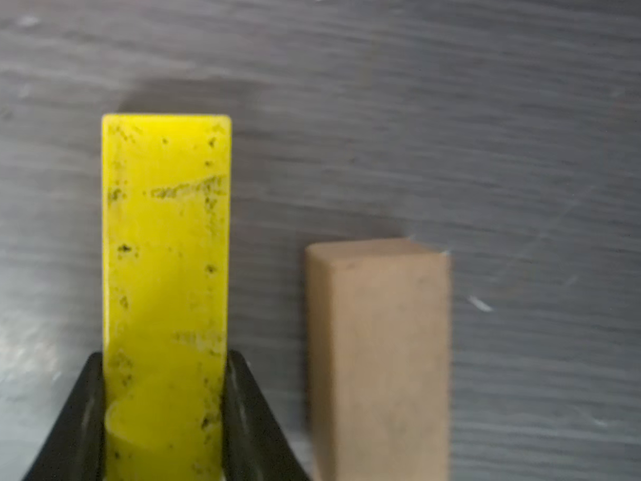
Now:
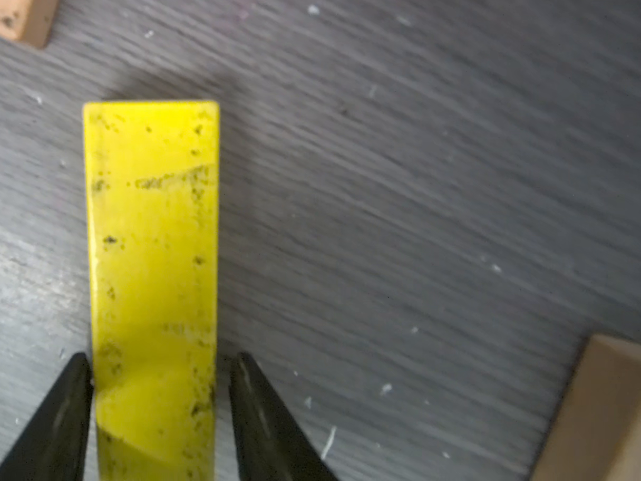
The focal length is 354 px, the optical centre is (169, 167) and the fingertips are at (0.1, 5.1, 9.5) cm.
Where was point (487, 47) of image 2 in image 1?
[109, 20]
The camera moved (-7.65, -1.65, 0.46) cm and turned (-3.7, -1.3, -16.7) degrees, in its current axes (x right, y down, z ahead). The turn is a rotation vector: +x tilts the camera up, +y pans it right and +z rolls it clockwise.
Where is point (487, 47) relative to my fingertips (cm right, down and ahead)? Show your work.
Same point in image 1: (109, 20)
Lens distortion: small
Corrected for the turn = (109, 20) rotated by (3.7, 1.3, 16.7) degrees = (165, -17)
Disparity in x = 165 - 487 = -322 px
Pixels from centre = 165 - 169 = -4 px
Depth = (focal length * move right - pixels from centre * move ahead) / disparity = (354 * (-7.65) - (-4) * 0.46) / (-322) = (-2708.1 - (-1.84)) / (-322) = -2706.26 / (-322) = 8.4 cm
Right of the camera ~ 7.6 cm
Down from the camera ~ -2.7 cm
Offset = (right, down, depth) - fingertips = (7.6, -2.7, 8.4) - (0.1, 5.1, 9.5) = (7.5, -7.8, -1.1) cm
Between the fingers? no
